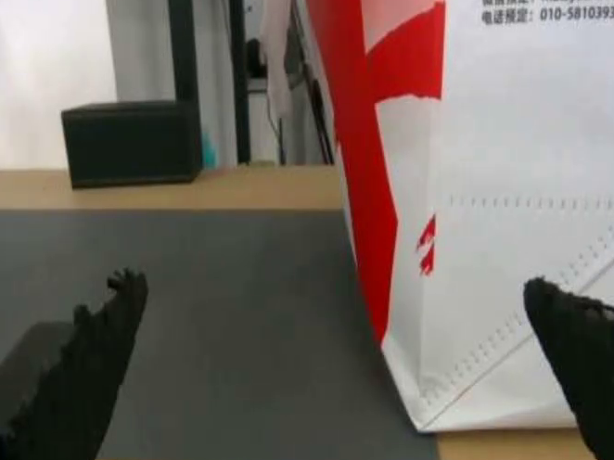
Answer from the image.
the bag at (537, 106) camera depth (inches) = 8.9
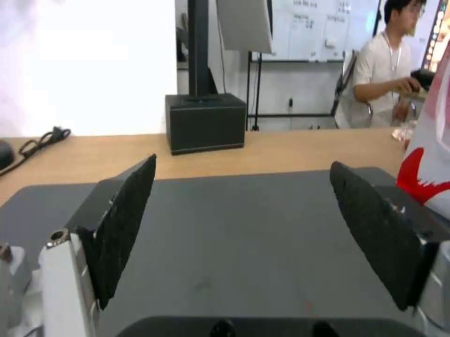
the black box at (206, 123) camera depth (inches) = 23.2
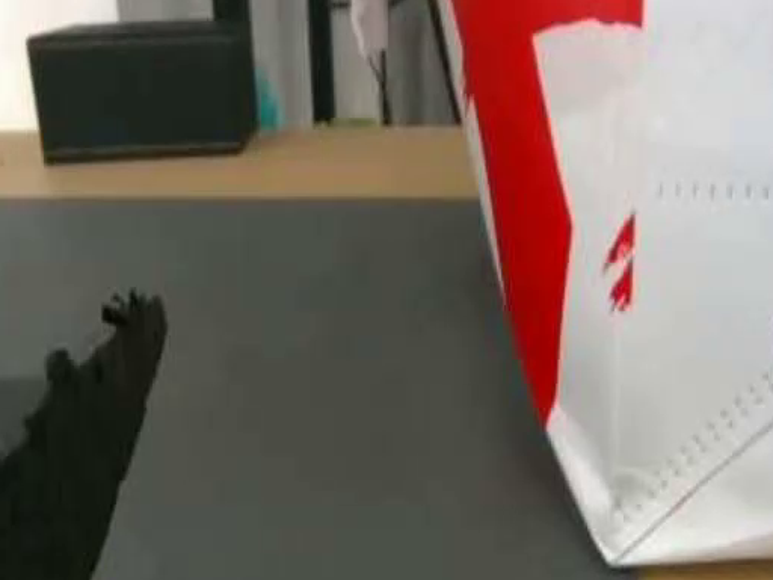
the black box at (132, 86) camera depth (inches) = 29.4
